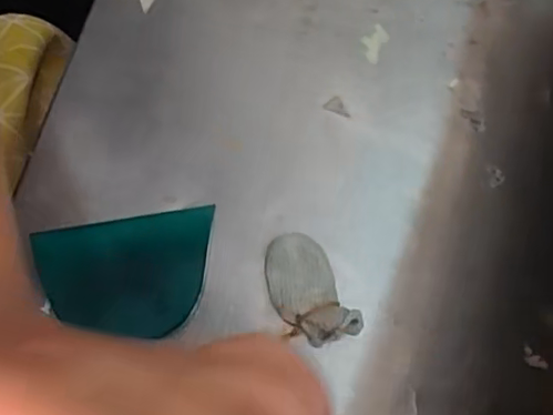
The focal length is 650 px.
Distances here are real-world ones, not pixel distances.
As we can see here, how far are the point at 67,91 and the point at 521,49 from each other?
0.771 ft

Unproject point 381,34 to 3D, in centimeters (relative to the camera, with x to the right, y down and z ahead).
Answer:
(5.5, -9.1, 34.3)

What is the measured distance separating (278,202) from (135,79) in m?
0.097

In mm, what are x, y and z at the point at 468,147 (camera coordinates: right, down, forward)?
(96, -30, 324)

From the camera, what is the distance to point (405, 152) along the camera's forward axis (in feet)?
1.058

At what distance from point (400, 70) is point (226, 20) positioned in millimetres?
95

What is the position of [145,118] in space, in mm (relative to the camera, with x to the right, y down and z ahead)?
(-65, -45, 330)

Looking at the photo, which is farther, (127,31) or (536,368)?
(127,31)

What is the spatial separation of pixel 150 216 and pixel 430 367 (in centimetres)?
15.1

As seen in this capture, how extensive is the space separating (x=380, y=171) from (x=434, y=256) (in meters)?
0.049

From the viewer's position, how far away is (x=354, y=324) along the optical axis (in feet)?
0.943

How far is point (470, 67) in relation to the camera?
33.8cm

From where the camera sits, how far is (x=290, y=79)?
1.099ft

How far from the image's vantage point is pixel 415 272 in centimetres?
31.0

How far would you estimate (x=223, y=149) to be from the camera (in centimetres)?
32.9

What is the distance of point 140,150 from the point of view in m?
0.329

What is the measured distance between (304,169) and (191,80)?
0.075m

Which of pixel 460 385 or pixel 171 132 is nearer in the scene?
pixel 460 385

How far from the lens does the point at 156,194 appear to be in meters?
0.324

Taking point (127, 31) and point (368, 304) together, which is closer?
point (368, 304)

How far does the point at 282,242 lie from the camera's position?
1.010 ft
